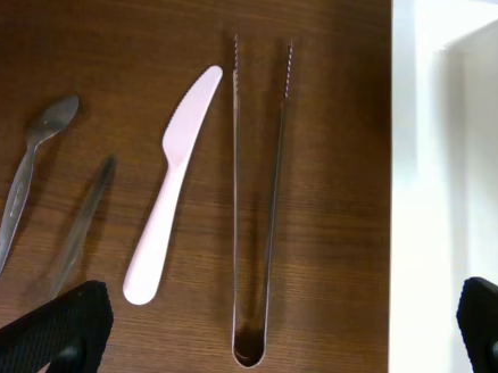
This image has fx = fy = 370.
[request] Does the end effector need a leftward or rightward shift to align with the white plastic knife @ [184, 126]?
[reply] Left
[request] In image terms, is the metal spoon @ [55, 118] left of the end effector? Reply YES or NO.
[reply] YES
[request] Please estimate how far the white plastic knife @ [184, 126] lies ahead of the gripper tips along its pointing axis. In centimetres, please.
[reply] 17.9 cm
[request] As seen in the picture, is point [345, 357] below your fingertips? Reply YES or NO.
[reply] YES
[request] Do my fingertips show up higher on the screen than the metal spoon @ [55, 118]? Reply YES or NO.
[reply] NO
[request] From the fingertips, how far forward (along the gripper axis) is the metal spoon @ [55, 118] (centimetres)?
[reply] 17.4 cm
